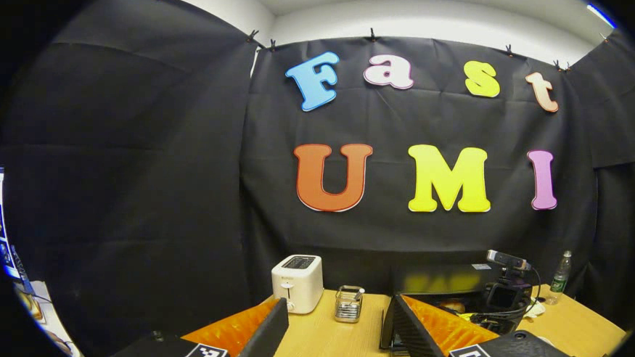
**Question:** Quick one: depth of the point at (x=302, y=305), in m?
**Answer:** 0.544 m.

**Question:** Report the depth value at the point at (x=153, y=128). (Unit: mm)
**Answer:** 631 mm.

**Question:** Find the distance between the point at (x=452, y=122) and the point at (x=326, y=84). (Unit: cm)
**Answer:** 56.8 cm.

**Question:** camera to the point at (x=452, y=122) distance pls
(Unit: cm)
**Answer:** 81.4 cm.

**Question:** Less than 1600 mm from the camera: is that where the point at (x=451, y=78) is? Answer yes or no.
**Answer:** Yes.

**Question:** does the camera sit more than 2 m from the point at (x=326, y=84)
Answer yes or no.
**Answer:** No.

